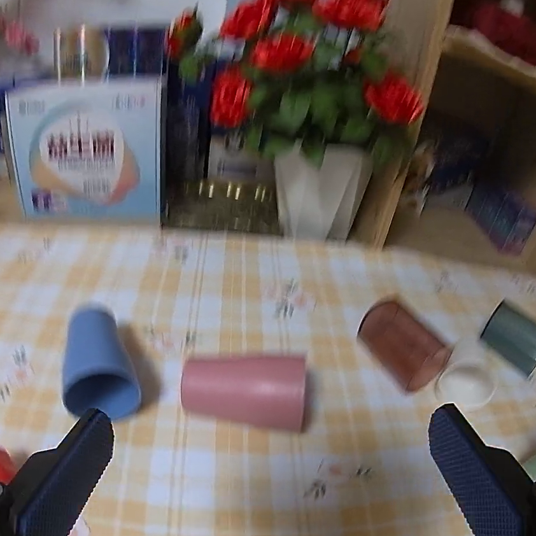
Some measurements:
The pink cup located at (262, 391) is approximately 6 cm in width.
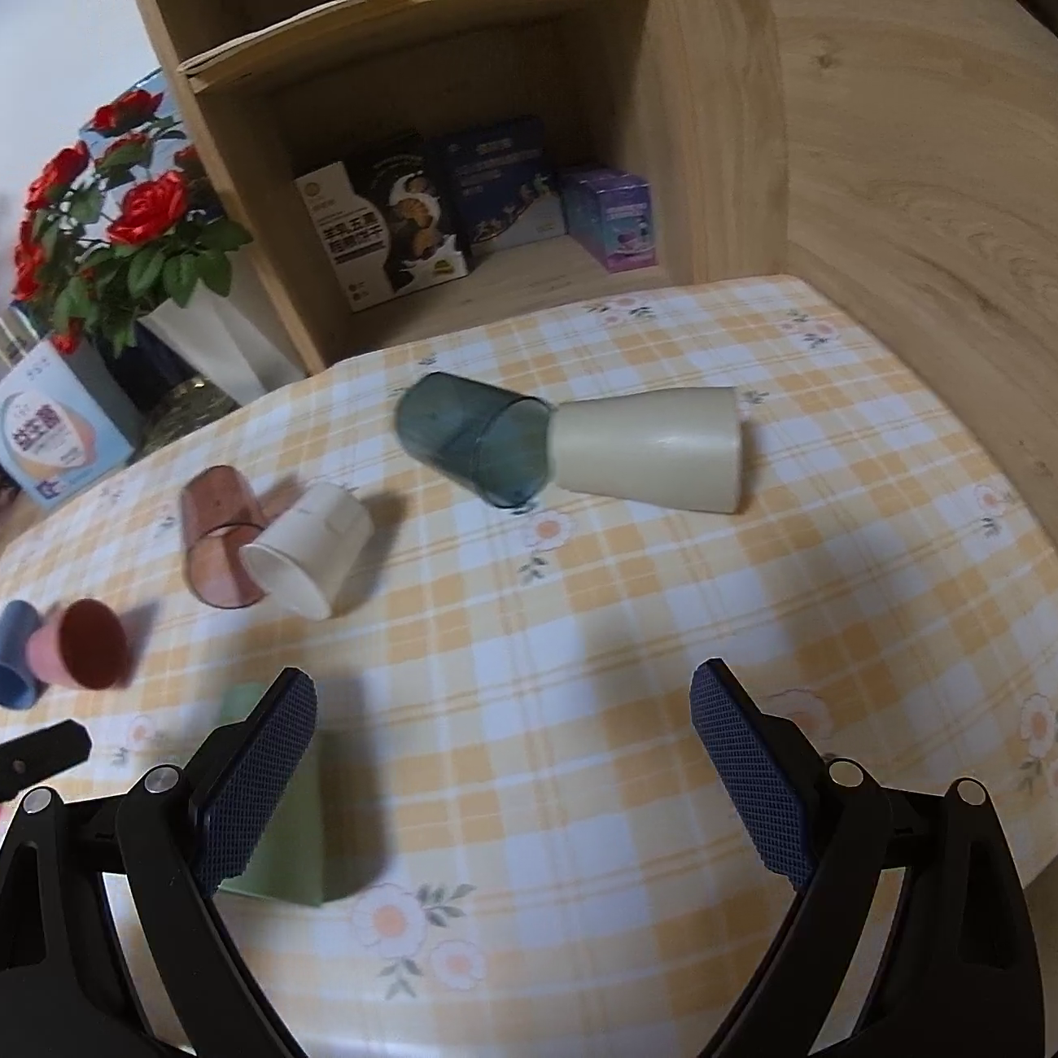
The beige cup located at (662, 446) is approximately 6 cm in width.
